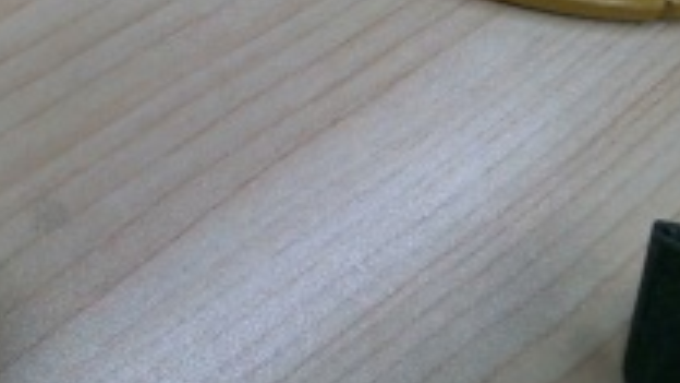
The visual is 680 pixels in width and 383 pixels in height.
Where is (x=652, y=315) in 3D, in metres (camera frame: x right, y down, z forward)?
(0.041, 0.017, 0.105)

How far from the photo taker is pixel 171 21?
15.6cm

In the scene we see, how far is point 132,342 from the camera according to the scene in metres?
0.127

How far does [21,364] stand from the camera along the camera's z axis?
0.397 ft

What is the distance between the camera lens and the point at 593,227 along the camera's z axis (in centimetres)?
15.8

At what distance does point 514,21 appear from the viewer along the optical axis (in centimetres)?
17.6

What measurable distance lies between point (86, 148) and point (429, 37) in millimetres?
82

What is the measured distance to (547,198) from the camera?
0.158 metres

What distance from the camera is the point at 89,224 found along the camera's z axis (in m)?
0.134

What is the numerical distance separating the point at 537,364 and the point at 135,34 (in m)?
0.107

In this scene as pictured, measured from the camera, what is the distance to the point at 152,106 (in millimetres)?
147

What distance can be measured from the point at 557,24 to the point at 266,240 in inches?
3.48

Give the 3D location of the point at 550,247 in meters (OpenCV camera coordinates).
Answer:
(0.042, 0.011, 0.154)

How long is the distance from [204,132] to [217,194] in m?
0.014

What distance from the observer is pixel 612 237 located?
0.158 meters

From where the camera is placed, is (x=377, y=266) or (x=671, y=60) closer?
(x=377, y=266)

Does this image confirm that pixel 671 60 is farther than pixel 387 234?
Yes

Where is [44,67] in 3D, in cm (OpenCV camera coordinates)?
(-6.4, -2.7, 14.5)

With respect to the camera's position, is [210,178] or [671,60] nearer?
[210,178]

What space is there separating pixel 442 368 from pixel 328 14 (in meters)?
0.082
